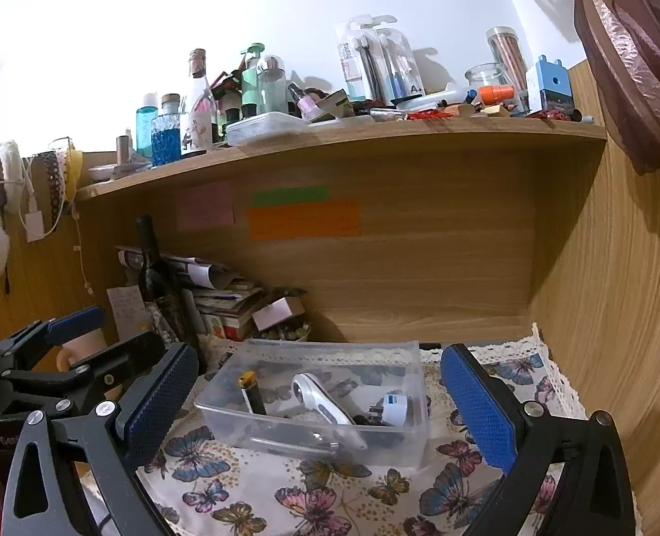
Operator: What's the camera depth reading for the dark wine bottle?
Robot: About 395 mm.
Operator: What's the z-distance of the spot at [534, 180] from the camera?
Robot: The spot at [534, 180] sits about 386 mm away.
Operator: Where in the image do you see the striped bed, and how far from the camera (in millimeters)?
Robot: I can't tell, because I don't see any striped bed.
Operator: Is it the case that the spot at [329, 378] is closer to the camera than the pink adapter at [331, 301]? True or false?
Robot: I don't see any pink adapter in this image.
